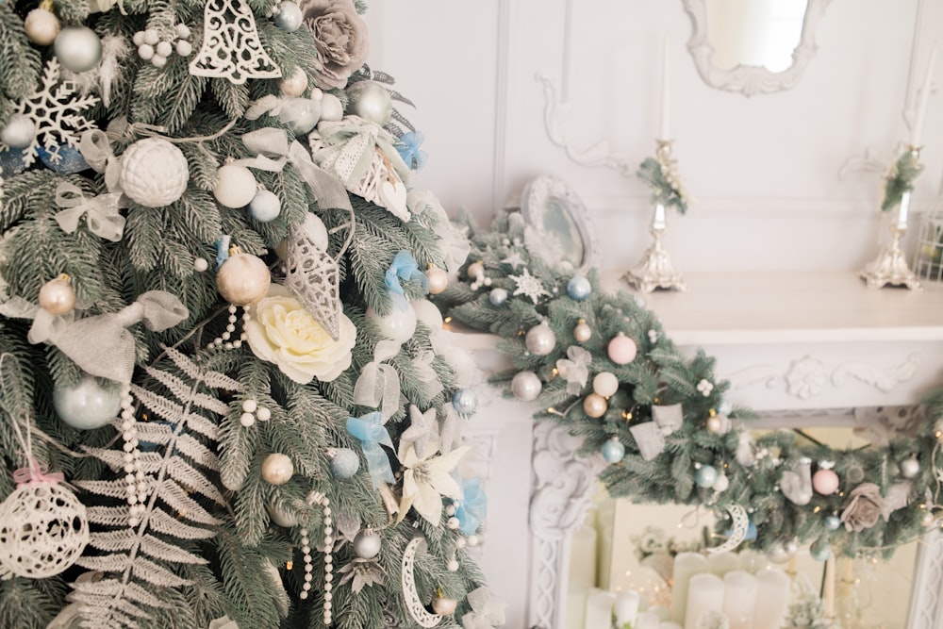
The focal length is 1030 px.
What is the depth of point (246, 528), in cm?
103.7
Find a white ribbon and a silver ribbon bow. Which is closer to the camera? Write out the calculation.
White ribbon: at (302, 162), depth: about 107.8 cm
Silver ribbon bow: at (100, 332), depth: about 96.9 cm
Compare the depths: 96.9 < 107.8
Answer: silver ribbon bow
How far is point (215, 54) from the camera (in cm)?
100.7
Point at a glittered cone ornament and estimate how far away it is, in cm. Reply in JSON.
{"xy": [314, 279], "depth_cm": 106.6}
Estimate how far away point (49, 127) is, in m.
0.972
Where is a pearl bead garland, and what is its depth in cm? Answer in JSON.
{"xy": [133, 460], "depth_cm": 100.6}
